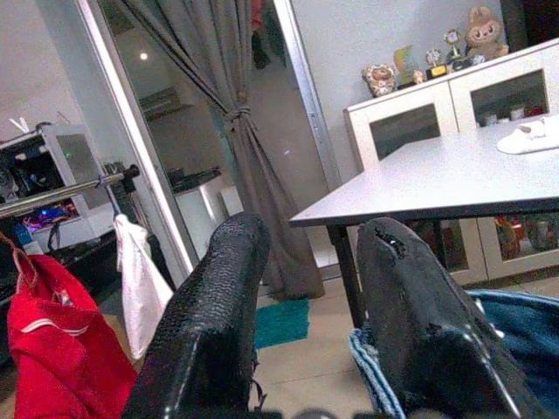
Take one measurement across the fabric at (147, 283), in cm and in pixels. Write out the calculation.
Physical size ≈ 7.8 cm
Endpoints: (122, 287), (165, 281)
Size in pixels = sqrt((165 - 122)^2 + (287 - 281)^2) = 43 px
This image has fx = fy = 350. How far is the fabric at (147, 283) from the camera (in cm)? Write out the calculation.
Depth = focal length * physical size / size in pixels = 350 * 7.8 / 43 = 63.5 cm
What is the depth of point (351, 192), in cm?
79.9
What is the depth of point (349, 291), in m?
0.758
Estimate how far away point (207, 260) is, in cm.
7.4
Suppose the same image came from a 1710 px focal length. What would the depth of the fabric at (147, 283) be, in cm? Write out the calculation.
Depth = focal length * physical size / size in pixels = 1710 * 7.8 / 43 = 310.2 cm
